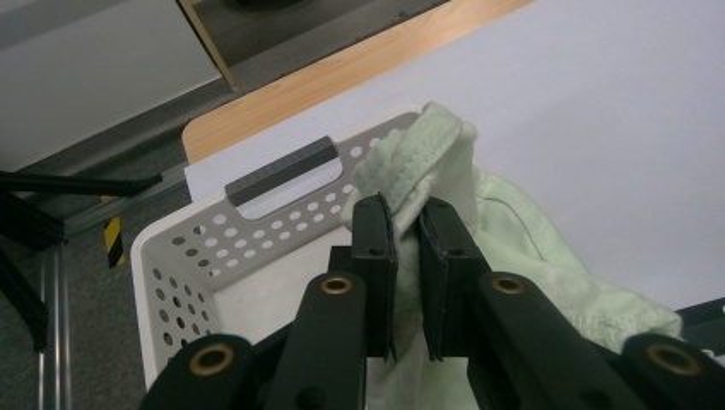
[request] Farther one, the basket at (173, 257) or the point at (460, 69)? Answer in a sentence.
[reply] When the basket at (173, 257) and the point at (460, 69) are compared by camera distance, the farther is the point at (460, 69).
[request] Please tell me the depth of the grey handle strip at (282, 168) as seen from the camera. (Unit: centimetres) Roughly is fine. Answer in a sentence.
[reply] The camera is separated from the grey handle strip at (282, 168) by 24 cm.
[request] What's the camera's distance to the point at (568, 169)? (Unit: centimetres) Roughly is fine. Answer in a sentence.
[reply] The camera sees the point at (568, 169) at a depth of 30 cm.
